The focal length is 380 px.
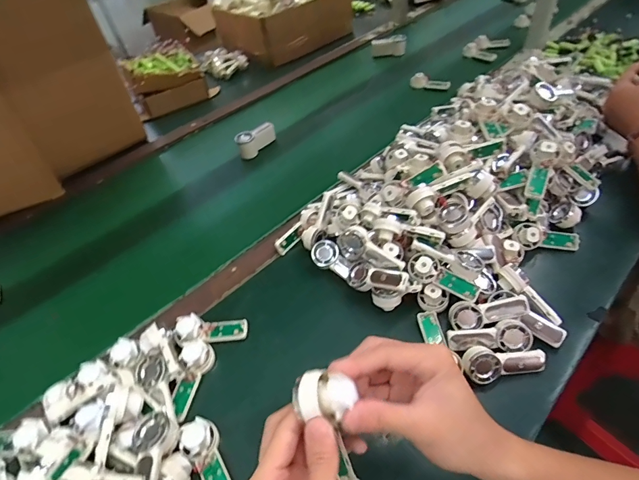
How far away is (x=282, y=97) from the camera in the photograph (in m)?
1.142

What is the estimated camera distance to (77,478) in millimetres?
347

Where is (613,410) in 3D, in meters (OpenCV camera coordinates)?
(0.826, 0.479, 1.058)

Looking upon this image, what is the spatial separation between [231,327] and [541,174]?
488 millimetres

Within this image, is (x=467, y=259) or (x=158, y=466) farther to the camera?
(x=467, y=259)

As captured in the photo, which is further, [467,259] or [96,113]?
[96,113]

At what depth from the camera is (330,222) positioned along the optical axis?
597 millimetres

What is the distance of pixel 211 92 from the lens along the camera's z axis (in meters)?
1.019

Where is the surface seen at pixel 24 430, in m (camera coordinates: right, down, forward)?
(-0.321, 0.207, 0.410)

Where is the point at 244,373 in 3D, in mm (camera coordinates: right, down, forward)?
(-101, 179, 505)

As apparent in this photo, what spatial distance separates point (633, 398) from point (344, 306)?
37.95 inches

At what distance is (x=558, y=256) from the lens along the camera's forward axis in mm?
562

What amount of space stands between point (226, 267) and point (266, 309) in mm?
100

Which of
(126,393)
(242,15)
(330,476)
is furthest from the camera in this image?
(242,15)

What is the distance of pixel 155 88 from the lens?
912mm

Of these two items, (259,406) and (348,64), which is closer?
(259,406)

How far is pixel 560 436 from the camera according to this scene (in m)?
1.075

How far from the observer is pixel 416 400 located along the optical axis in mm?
272

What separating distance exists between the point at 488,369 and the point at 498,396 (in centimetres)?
3.1

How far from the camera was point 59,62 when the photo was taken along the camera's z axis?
0.683m

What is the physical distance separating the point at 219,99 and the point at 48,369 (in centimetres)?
78.8

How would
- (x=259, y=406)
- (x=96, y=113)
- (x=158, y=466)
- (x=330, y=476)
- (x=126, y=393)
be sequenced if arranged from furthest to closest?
(x=96, y=113), (x=259, y=406), (x=126, y=393), (x=158, y=466), (x=330, y=476)

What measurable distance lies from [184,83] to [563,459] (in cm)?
102.6
